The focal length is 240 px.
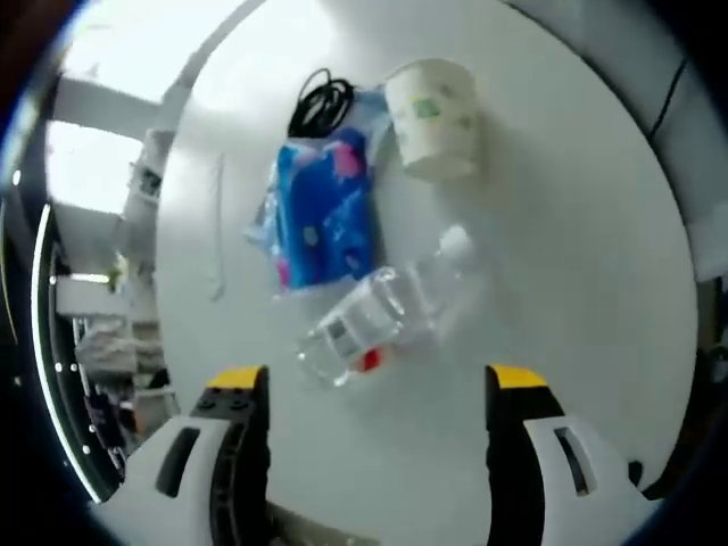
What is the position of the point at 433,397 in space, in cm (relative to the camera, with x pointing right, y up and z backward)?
(5.0, -10.7, -17.5)

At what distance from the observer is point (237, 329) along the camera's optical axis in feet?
0.999

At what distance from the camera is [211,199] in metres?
0.378

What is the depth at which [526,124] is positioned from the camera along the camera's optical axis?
0.489ft

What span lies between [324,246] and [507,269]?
14.3 centimetres

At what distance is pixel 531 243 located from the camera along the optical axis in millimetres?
150

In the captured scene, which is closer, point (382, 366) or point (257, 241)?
point (382, 366)

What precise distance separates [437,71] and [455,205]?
107mm

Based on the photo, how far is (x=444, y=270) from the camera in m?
0.179

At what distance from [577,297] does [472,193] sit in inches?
4.53

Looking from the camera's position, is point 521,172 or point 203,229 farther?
point 203,229

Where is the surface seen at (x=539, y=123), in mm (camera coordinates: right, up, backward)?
(142, 123, -143)

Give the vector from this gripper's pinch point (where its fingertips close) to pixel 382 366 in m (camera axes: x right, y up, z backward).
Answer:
(0.010, -0.036, -0.074)

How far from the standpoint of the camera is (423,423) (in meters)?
0.177

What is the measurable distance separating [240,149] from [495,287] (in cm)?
43.2

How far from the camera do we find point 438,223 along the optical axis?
0.605ft

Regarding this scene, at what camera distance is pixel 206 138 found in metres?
0.455

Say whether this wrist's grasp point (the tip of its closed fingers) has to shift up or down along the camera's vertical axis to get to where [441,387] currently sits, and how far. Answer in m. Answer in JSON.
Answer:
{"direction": "down", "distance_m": 0.046}

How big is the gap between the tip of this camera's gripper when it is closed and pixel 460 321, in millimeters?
83

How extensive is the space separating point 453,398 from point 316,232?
177 millimetres

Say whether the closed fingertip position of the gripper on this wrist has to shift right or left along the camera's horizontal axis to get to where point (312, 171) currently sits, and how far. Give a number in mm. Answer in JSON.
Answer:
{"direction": "left", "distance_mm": 52}

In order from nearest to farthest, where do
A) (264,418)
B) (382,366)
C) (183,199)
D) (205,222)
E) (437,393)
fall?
(264,418) < (437,393) < (382,366) < (205,222) < (183,199)

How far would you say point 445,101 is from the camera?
0.128m

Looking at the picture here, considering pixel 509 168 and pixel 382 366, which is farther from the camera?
pixel 382 366

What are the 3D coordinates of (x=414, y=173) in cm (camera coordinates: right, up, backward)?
(2.9, 6.8, -16.4)

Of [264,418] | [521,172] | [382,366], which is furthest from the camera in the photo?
[382,366]

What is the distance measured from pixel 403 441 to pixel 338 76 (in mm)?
434
